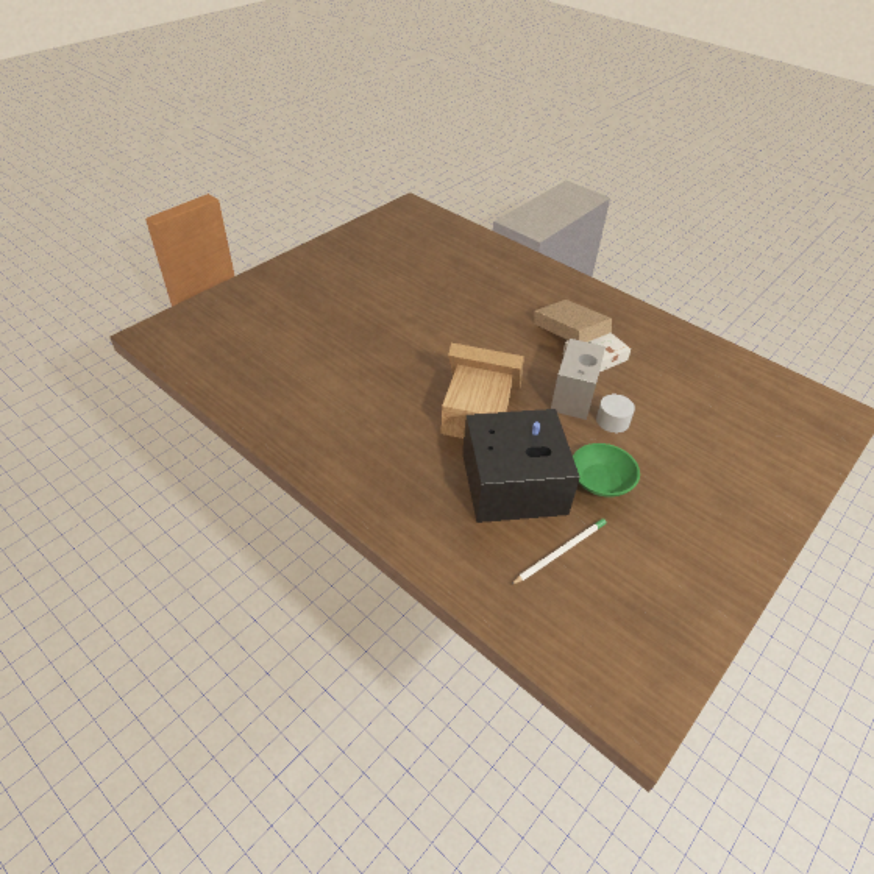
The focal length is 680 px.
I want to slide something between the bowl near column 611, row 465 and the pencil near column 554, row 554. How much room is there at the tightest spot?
26 millimeters
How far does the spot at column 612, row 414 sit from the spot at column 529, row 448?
162 millimeters
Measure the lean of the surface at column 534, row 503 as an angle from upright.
0°
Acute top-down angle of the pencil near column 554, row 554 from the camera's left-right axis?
37°
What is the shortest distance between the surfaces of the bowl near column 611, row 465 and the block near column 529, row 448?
11 millimeters
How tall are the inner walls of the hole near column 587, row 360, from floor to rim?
12 millimeters
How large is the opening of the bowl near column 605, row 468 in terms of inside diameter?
76 millimeters
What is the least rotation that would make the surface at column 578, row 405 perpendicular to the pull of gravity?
90°
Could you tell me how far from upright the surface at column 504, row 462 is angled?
90°
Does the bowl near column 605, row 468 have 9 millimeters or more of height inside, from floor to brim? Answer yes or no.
Yes
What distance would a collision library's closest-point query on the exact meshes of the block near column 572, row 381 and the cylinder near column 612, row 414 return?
12 millimeters
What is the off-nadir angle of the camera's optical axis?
44°
